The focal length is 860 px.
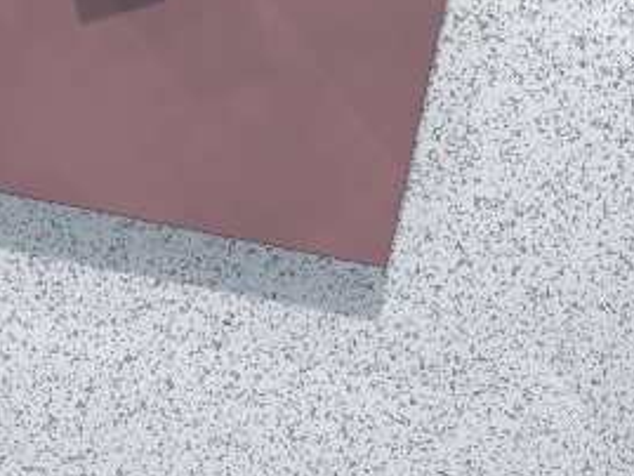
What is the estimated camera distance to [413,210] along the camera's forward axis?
356 mm

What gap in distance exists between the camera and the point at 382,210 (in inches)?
12.40

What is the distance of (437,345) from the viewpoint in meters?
0.364

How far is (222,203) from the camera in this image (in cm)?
31.3

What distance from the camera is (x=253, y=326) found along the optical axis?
0.360 metres

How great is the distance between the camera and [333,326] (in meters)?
0.361

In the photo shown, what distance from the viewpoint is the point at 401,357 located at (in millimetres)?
364
